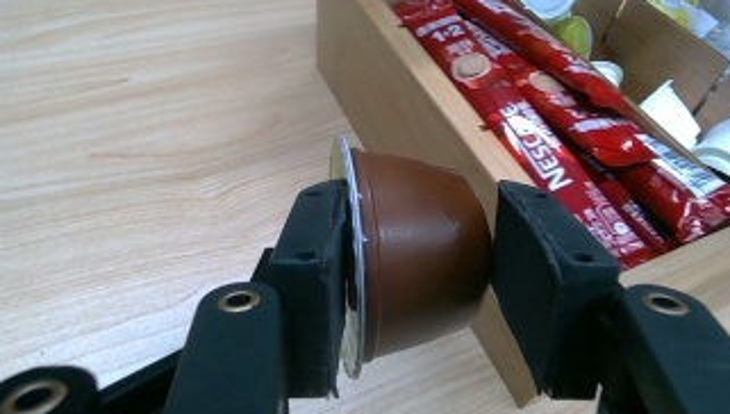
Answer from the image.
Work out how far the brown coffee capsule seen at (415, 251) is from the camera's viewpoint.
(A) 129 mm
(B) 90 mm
B
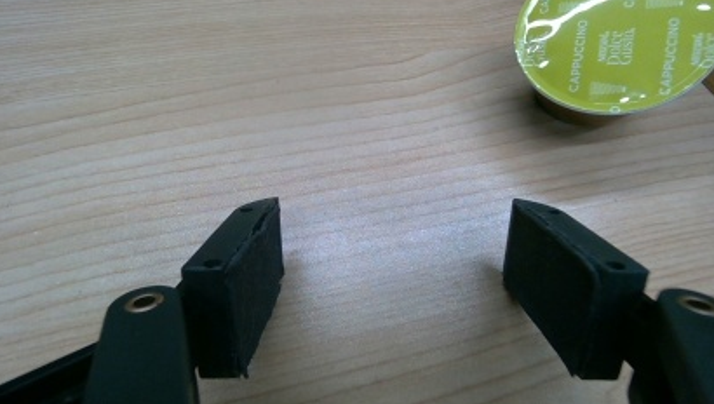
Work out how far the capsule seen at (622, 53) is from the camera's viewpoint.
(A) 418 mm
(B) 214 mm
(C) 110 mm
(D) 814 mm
C
